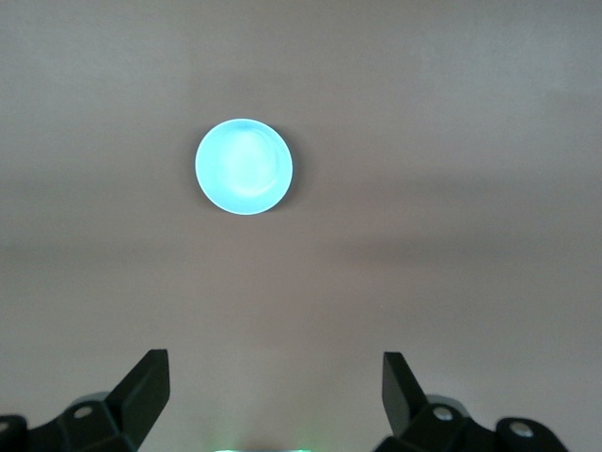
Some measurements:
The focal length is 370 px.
Taking depth into account, what's the distance between the point at column 567, row 108 and the point at column 159, row 201? I need it in cm. No need to be exact. Leave out the unit.
=> 57
Please report the distance between the lens and the point at column 567, row 108. I need it in cm. No need to be exact. Leave out the unit.
=> 49
What's the z-distance of the point at column 159, row 201 from the camera? I need it in cm. No need to be exact. Leave out the unit.
=> 50
How far away does the point at column 91, row 38 sit from the point where this was shot? I need it in cm. No need to be exact. Leave out the unit.
=> 44
camera to the point at column 293, row 99 distance pls
I need it in cm. No need to be exact. Leave out the unit.
=> 47
How far does the point at column 293, row 99 sit from the point at column 82, row 14? I need it in cm. No need to be exact. Leave out the unit.
=> 27
